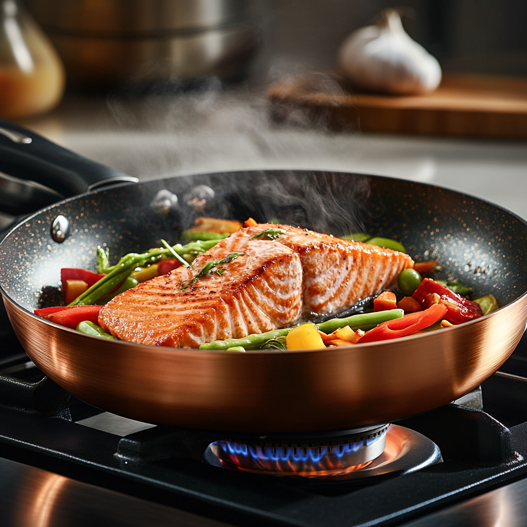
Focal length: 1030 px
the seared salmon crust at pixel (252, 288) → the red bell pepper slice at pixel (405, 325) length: 0.072 metres
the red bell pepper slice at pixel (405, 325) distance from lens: 0.463 metres
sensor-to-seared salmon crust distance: 0.479 metres
